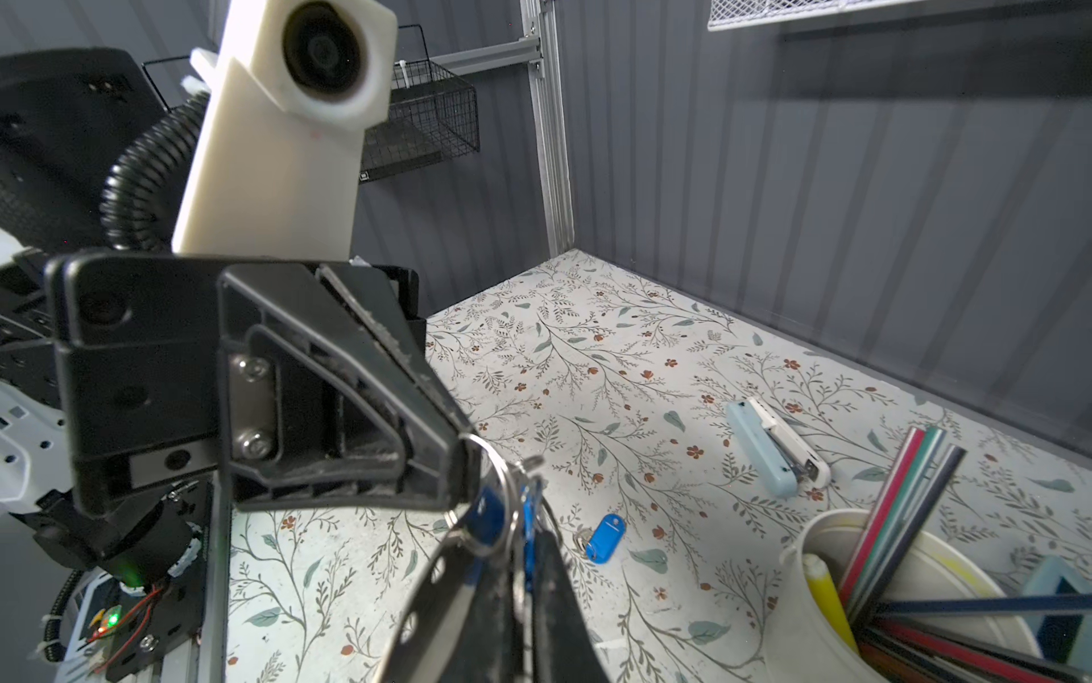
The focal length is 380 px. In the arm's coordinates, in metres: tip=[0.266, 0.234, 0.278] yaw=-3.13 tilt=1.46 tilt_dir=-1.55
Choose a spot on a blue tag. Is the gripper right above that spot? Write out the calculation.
Blue tag: at (604, 542)
Where the gripper would land: (522, 551)
Gap right in the image ≈ 0.043 m
Gap up in the image ≈ 0.148 m
Image right, in the arm's axes = (cos(yaw), sin(yaw)) = (cos(-3.13), sin(-3.13)) = (-1.000, -0.012)
Image up, in the arm's axes = (-sin(yaw), cos(yaw)) = (0.012, -1.000)
Move = gap right × image right + gap up × image up = 0.043 × (-1.000, -0.012) + 0.148 × (0.012, -1.000) = (-0.041, -0.149) m
New position = tip + move = (0.266, 0.234) + (-0.041, -0.149) = (0.225, 0.085) m
Distance to move = √((-0.041)² + (-0.149)²) = 0.155 m
Lined up (within 0.02 m)? 0.155 ≥ 0.02, so no
